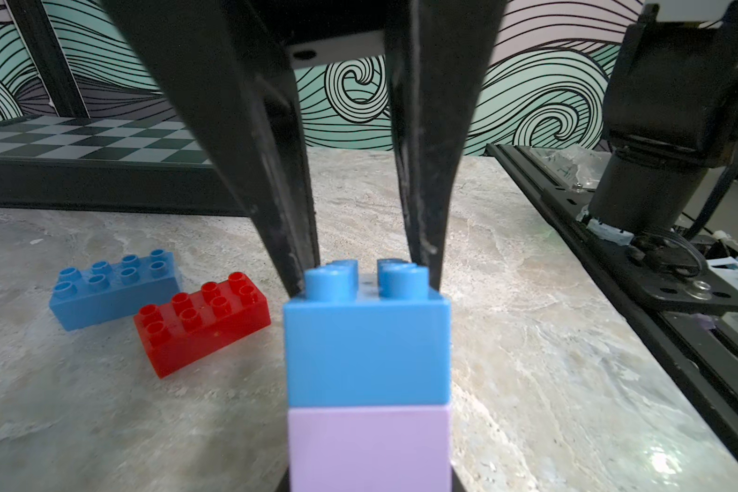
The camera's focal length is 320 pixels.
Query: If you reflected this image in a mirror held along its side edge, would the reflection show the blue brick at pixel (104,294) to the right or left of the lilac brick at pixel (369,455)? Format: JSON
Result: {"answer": "right"}
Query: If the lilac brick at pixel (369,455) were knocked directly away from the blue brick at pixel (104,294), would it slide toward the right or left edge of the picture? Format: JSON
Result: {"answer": "right"}
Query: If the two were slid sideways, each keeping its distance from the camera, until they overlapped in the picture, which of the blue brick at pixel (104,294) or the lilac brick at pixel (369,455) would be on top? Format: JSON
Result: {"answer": "the lilac brick"}
